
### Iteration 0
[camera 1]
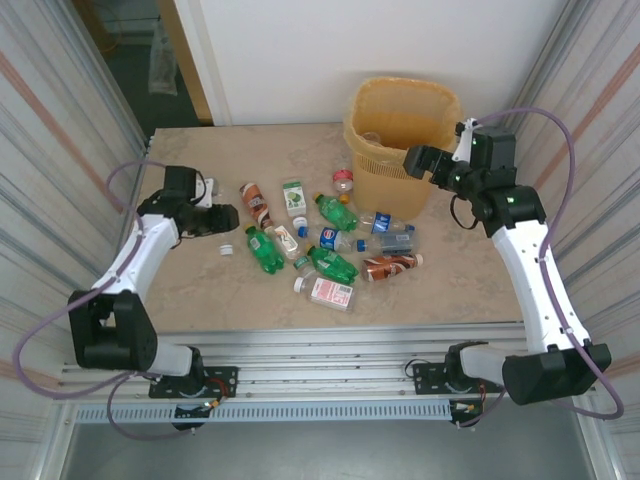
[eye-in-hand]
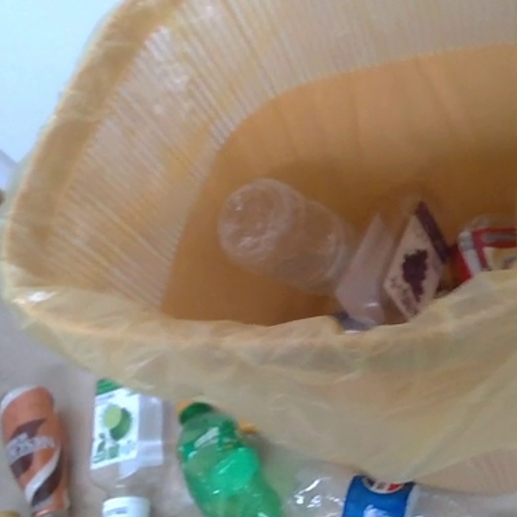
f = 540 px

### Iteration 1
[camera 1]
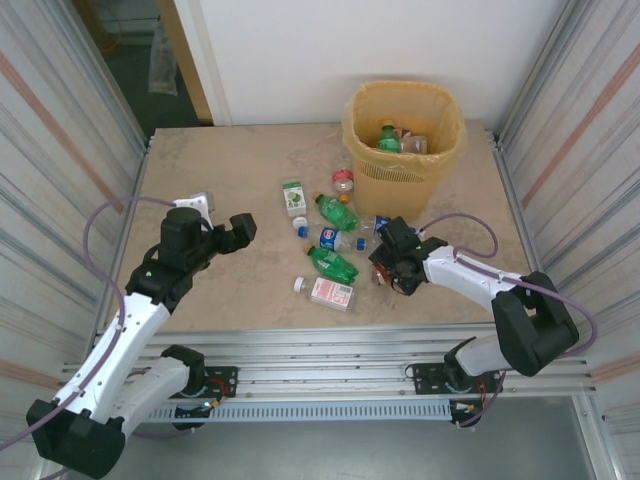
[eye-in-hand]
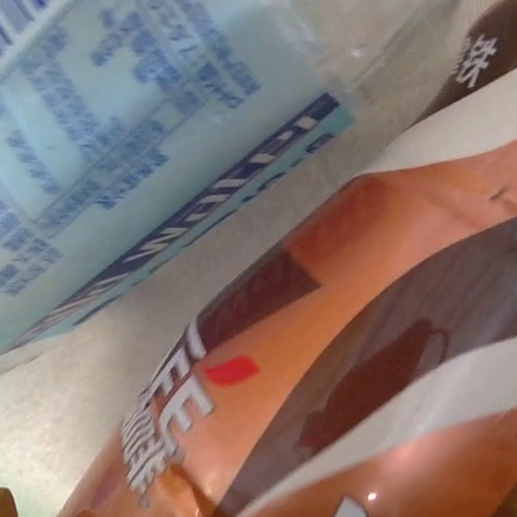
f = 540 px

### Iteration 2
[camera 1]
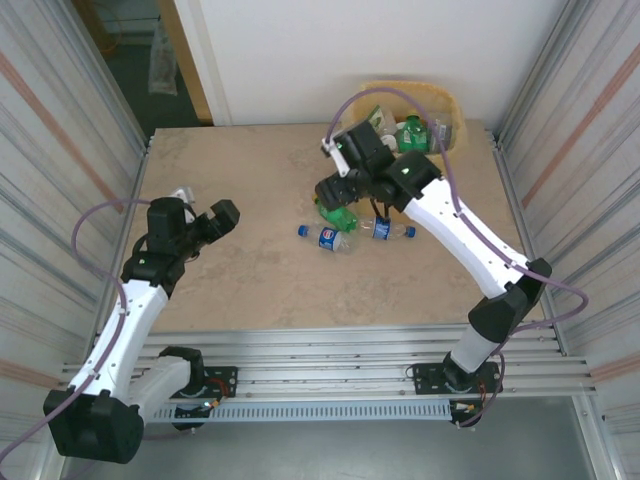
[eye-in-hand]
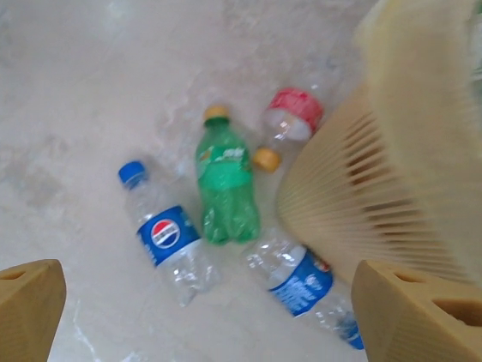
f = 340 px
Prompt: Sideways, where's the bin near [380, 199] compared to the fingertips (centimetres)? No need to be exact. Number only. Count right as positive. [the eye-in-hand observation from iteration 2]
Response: +9

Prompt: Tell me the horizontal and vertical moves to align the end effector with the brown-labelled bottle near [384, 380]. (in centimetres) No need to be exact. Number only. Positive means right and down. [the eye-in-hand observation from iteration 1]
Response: (+1, -4)

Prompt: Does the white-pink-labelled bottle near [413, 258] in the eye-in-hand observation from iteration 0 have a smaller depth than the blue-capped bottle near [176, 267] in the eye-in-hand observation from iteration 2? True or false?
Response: false

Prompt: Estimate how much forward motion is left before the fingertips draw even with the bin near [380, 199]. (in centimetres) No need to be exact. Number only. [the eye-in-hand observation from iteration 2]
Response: 9

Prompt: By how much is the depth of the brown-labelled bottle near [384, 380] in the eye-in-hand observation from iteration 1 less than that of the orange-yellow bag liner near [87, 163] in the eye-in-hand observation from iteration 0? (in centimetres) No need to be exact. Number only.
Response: 21

